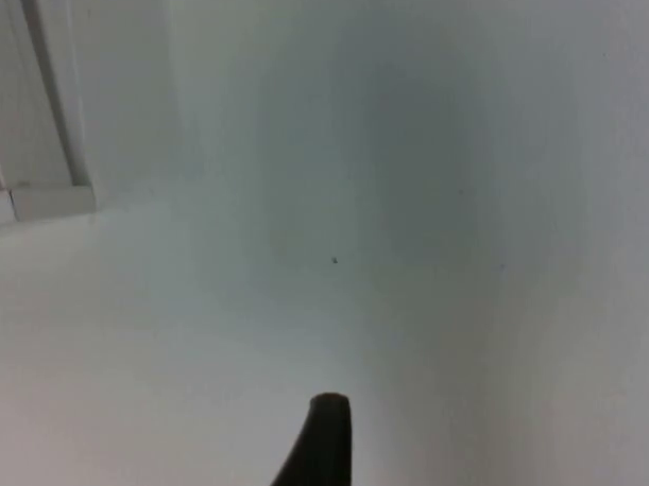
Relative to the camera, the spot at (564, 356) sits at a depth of 29.0 cm.
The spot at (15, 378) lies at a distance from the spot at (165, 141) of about 13.1 cm.
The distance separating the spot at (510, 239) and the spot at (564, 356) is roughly 5.7 cm.
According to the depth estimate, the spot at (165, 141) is 30.3 cm from the camera.
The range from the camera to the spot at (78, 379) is 30.1 cm.
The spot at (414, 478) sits 29.1 cm from the camera.
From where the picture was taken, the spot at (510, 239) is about 29.3 cm away.
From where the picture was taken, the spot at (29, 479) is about 30.0 cm away.
